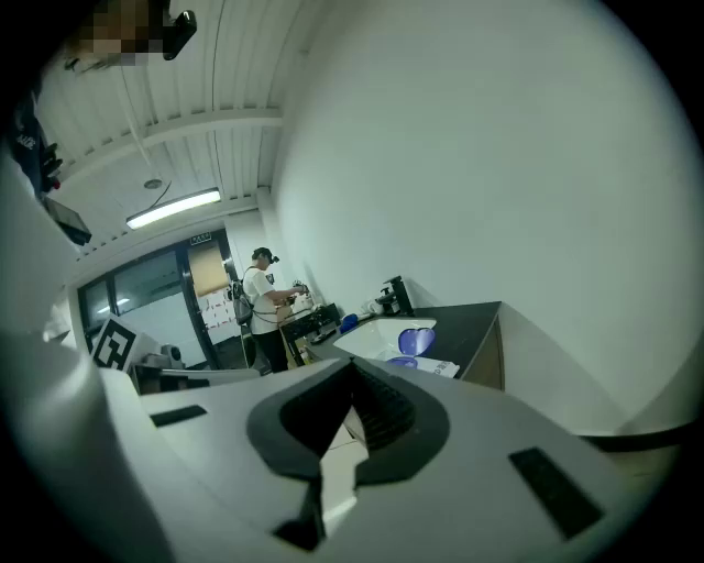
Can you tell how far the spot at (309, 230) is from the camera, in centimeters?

Somewhere near 153.8 cm.

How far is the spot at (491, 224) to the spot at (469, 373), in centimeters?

That's roughly 43.4 cm.

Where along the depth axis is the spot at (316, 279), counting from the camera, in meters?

It's roughly 1.779 m from the lens.

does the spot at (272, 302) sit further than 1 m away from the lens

yep

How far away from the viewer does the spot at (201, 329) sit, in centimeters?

It's about 213.3 cm away.

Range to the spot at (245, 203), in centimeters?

248.2 cm.

